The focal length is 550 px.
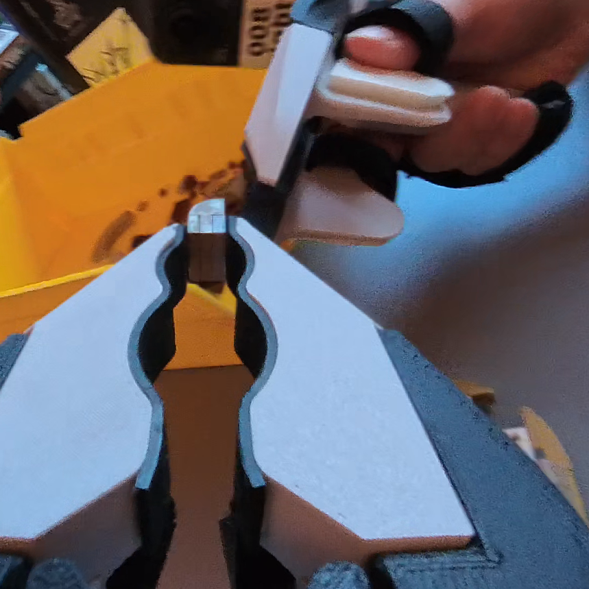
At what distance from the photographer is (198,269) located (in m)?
0.138

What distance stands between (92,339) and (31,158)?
449 millimetres

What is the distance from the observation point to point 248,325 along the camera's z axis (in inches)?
4.12

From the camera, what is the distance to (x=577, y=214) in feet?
0.878

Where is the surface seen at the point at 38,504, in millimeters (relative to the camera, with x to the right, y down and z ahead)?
(-32, 26, 65)

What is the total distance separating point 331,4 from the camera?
19.2cm

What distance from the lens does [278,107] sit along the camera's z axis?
0.523 feet

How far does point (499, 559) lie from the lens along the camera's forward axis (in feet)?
0.221

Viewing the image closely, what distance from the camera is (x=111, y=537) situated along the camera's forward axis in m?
0.069

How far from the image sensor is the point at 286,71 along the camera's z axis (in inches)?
6.59

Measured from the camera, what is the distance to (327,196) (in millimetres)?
217

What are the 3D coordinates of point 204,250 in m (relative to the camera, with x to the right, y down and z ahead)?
(-0.023, -0.011, 0.135)

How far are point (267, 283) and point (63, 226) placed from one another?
456mm

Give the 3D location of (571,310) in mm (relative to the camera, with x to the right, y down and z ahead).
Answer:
(108, 6, 240)
